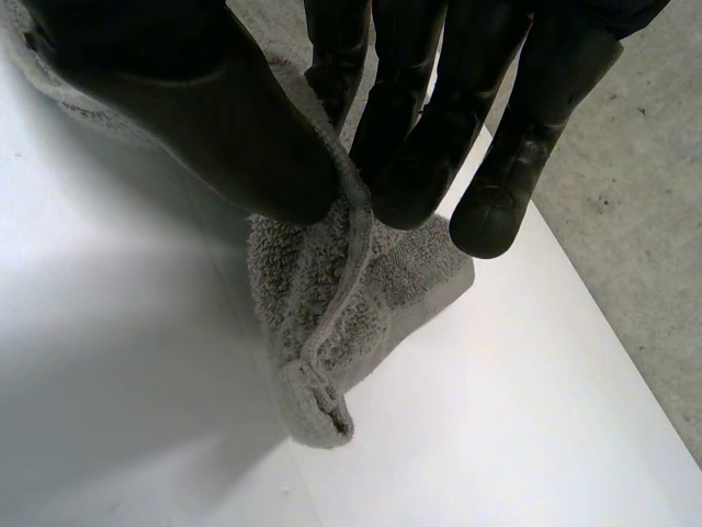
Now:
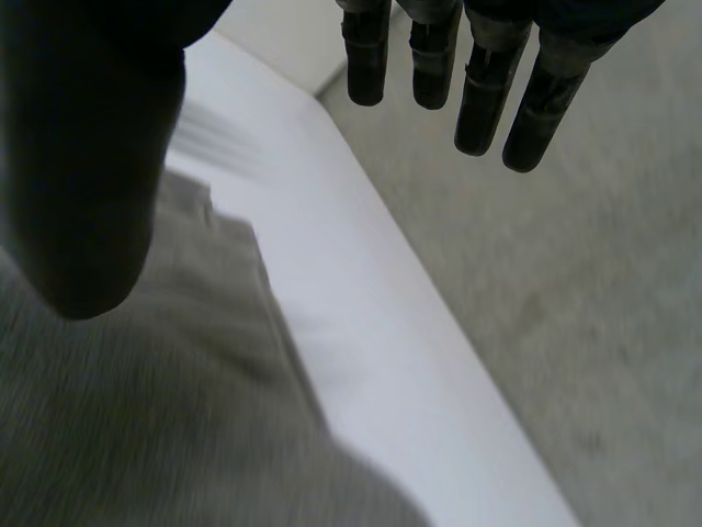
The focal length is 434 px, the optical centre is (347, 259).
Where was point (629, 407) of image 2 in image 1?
[641, 164]
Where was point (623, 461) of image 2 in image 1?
[629, 216]
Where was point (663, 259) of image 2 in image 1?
out of view
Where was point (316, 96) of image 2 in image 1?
out of view
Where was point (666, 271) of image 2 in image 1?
out of view
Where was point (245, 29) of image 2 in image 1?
out of view
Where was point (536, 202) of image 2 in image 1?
out of view
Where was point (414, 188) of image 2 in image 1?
out of view
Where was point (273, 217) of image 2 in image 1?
out of view
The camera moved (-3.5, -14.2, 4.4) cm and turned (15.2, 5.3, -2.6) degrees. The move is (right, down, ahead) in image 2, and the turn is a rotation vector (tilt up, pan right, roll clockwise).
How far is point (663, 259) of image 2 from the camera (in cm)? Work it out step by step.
In image 1: out of view, so can't triangulate
Estimated depth ≈ 54.0 cm
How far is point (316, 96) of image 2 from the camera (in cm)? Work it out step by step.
In image 1: out of view, so can't triangulate
Estimated depth ≈ 90.1 cm
